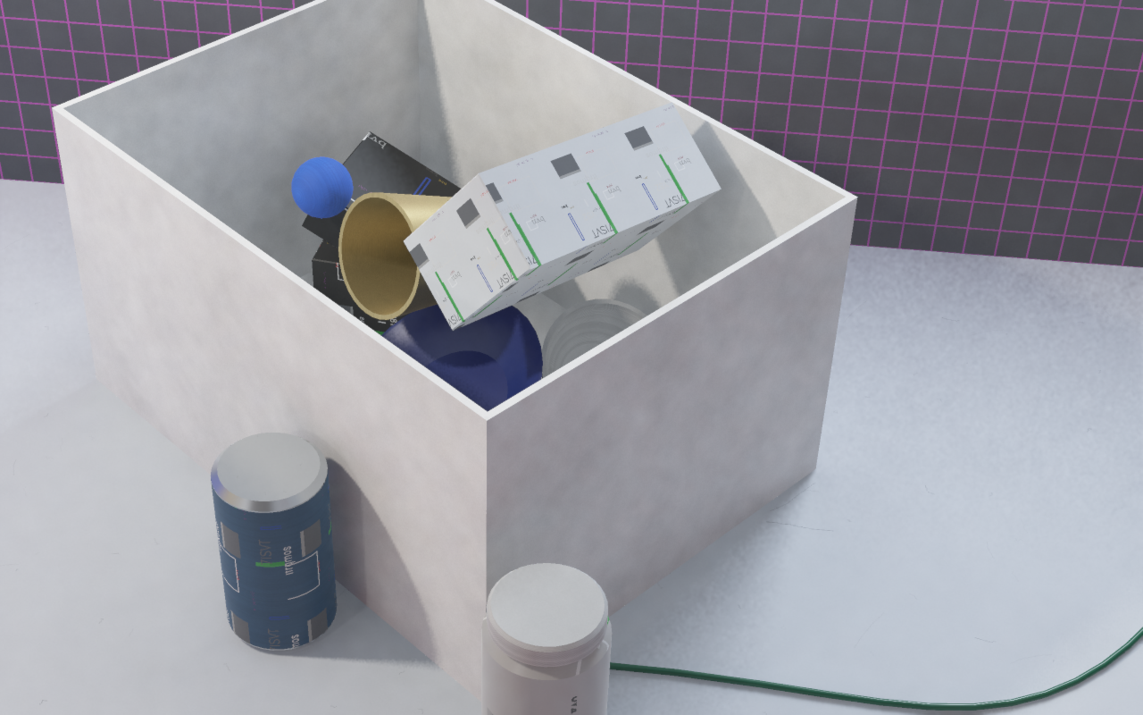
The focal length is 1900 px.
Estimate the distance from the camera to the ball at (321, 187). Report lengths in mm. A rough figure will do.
1218 millimetres
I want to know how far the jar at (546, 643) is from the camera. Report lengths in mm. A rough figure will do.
960 millimetres
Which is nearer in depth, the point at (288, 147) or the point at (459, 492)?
the point at (459, 492)
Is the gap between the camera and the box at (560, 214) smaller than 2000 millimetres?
yep
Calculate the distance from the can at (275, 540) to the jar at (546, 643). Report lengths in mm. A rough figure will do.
194 millimetres
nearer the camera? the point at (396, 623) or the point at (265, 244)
the point at (396, 623)
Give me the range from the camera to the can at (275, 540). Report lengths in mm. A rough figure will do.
1070 millimetres
